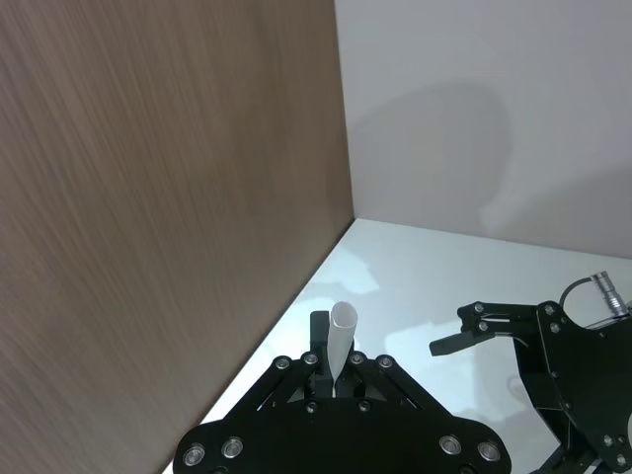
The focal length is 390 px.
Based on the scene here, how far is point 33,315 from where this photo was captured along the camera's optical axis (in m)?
0.273

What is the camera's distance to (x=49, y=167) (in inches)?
10.54

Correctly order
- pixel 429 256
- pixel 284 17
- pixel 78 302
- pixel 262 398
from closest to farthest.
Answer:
pixel 262 398 → pixel 78 302 → pixel 284 17 → pixel 429 256

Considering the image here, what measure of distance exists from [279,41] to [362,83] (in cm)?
19.5

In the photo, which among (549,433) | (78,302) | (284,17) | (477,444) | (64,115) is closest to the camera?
(477,444)

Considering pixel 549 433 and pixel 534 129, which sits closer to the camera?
pixel 549 433

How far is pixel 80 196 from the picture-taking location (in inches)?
11.40

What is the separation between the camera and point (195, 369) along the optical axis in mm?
438

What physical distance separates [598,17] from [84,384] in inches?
26.06

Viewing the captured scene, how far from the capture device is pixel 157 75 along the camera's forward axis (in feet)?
1.096

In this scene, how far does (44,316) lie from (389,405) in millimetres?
271

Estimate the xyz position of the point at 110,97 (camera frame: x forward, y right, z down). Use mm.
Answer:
(299, -159, -110)

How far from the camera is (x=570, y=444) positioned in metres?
0.209

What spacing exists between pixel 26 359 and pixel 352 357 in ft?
0.825

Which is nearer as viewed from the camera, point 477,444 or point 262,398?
point 477,444

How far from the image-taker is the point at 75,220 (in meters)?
0.290

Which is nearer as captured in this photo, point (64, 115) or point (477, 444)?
point (477, 444)

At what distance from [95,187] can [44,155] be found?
4.2cm

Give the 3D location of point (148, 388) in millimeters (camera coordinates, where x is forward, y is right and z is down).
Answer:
(379, -164, 147)

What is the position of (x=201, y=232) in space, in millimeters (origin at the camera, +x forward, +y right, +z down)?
(413, -120, -7)

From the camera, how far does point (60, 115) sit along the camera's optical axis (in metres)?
0.269

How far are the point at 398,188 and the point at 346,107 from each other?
0.174 metres

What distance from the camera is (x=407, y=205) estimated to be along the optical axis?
731 millimetres
